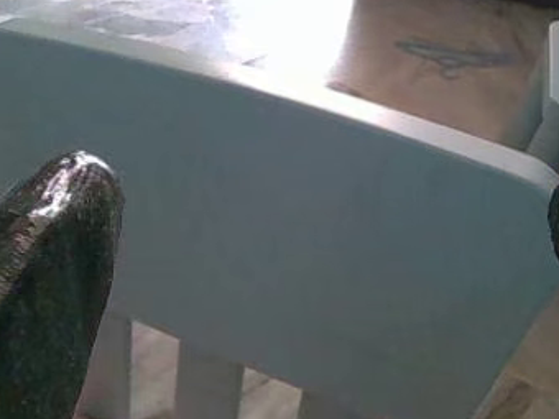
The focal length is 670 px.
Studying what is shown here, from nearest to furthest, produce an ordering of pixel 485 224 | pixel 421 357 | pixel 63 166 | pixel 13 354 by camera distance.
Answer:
pixel 13 354
pixel 63 166
pixel 485 224
pixel 421 357

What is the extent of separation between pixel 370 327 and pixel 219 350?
0.112m

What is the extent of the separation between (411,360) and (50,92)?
0.866ft

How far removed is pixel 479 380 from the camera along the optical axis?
1.211 ft

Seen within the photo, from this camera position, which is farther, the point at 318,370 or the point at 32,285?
the point at 318,370

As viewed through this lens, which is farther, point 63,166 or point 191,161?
point 191,161

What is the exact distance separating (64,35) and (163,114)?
8.0 centimetres

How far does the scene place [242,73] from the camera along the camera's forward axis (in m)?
0.360

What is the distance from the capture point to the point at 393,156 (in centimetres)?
33.1

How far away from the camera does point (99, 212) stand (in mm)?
90

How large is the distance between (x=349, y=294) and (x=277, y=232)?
53mm

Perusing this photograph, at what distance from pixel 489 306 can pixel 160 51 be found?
0.226 meters

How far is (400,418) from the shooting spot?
15.99 inches

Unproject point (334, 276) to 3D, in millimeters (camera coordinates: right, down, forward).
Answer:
(31, 37, 376)

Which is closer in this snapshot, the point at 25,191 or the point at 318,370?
the point at 25,191

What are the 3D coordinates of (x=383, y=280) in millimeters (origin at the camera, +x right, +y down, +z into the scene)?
(57, 38, 363)

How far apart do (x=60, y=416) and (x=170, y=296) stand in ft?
1.175

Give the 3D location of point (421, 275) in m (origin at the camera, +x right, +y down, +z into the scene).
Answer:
(0.075, 0.034, 0.352)

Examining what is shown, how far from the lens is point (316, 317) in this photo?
0.396m

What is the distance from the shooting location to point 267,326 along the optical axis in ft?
1.359

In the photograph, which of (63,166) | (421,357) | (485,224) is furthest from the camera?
(421,357)

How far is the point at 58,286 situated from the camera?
76 millimetres

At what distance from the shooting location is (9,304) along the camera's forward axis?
0.065 m
